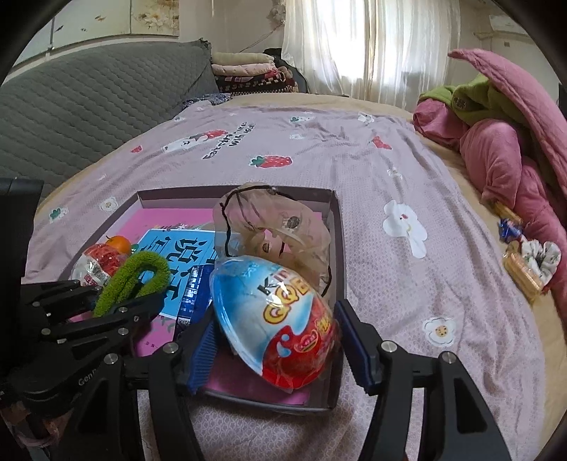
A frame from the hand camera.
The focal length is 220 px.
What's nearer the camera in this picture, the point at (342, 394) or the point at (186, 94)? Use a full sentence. Between the point at (186, 94) and the point at (342, 394), the nearer to the camera turns out to be the point at (342, 394).
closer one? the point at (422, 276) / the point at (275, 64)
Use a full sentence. In this photo, of the point at (422, 276) and the point at (275, 64), the one closer to the camera is the point at (422, 276).
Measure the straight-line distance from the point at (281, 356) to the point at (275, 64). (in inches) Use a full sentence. The point at (281, 356) and the point at (275, 64) sit about 86 inches from each other.
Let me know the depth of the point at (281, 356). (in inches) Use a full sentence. Measured from the camera, the point at (281, 356) is 3 inches away.
